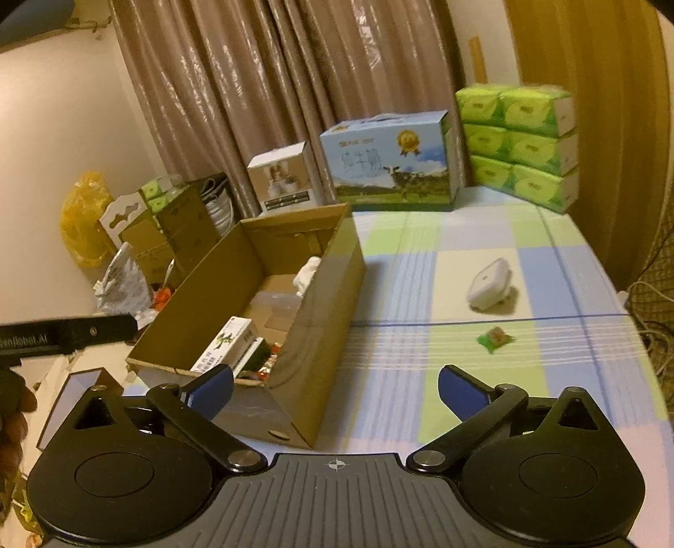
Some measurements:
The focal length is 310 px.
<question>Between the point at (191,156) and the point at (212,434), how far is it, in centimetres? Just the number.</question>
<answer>209</answer>
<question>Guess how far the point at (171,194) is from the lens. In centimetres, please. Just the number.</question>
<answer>135</answer>
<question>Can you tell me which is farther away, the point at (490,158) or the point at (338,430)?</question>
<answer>point at (490,158)</answer>
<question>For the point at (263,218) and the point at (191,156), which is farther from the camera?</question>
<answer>point at (191,156)</answer>
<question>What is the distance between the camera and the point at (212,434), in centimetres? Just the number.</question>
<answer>6</answer>
